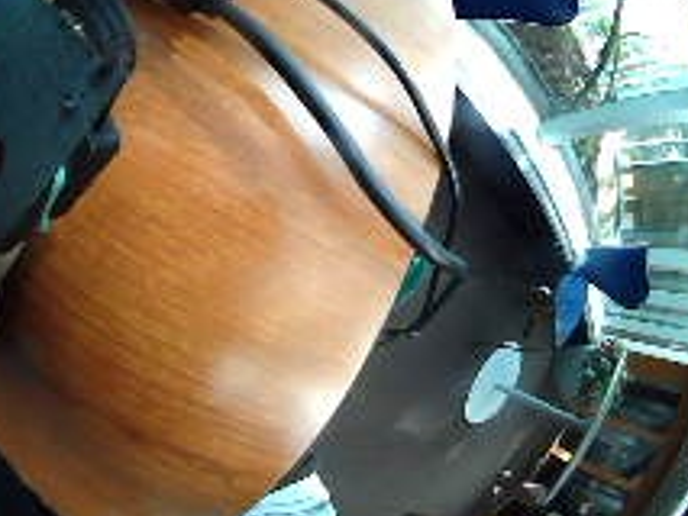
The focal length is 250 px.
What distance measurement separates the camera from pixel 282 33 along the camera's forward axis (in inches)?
2.32

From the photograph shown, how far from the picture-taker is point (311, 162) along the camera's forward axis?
0.232 feet

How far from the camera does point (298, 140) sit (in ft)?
0.222

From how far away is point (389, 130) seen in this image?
0.268 ft

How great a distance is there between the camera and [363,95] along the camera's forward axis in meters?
0.076

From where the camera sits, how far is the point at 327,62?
0.223ft
